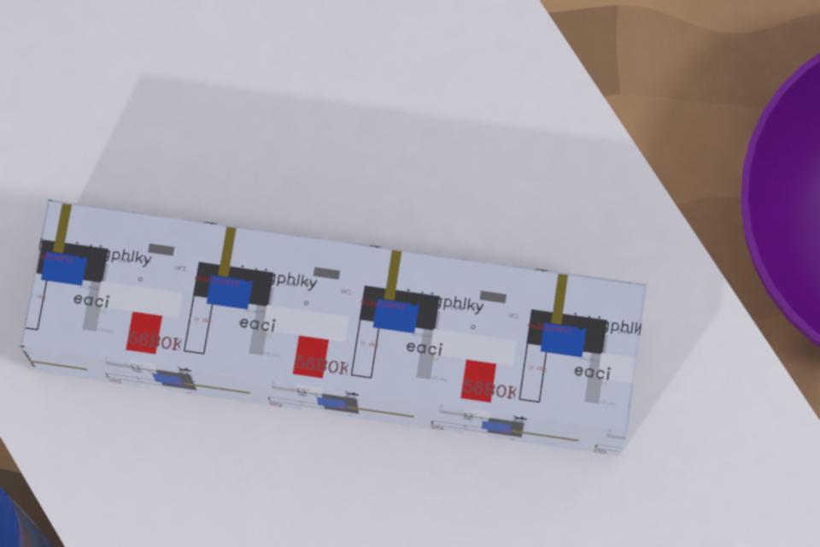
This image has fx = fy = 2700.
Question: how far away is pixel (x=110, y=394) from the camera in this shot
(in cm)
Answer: 86.0

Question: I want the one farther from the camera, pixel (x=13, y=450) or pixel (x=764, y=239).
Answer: pixel (x=764, y=239)

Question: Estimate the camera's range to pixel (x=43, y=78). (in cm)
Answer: 88.7

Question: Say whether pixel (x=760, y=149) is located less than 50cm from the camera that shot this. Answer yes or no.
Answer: No.

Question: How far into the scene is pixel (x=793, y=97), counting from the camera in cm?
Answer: 114.4

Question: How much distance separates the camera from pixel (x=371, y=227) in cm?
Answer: 87.3

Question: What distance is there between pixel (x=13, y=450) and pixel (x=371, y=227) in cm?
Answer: 13.5

